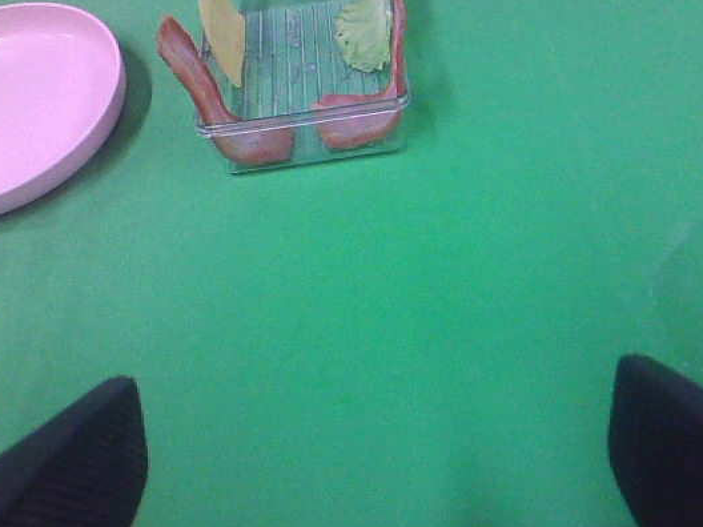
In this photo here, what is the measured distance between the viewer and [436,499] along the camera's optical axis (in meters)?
0.316

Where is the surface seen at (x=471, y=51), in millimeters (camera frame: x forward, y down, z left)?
(474, -153, -87)

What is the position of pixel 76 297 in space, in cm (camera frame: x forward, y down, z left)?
(40.4, 2.0, 16.4)

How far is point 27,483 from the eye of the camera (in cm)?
8.5

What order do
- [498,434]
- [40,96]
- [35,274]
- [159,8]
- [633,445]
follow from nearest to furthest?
1. [633,445]
2. [498,434]
3. [35,274]
4. [40,96]
5. [159,8]

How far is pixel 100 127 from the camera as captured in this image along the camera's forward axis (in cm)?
44.9

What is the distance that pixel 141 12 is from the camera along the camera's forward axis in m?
0.548

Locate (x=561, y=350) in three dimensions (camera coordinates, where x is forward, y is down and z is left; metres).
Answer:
(0.345, 0.045, -0.108)

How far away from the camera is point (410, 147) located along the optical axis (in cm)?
43.3

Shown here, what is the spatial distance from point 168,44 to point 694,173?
1.040 ft

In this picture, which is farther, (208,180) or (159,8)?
(159,8)

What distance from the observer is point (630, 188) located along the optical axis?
39.3 centimetres

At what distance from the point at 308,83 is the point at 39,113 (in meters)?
0.196

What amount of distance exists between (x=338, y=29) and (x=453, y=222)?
197 mm

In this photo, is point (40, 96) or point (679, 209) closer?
point (679, 209)

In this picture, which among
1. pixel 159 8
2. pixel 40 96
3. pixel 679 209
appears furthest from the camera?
pixel 159 8

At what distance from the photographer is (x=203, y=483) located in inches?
13.18

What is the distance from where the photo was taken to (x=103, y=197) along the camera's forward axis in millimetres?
444

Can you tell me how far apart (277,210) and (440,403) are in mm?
160

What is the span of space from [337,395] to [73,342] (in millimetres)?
158

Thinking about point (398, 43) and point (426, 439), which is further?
point (398, 43)

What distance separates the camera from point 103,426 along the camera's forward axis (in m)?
0.105

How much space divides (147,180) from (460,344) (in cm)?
23.7
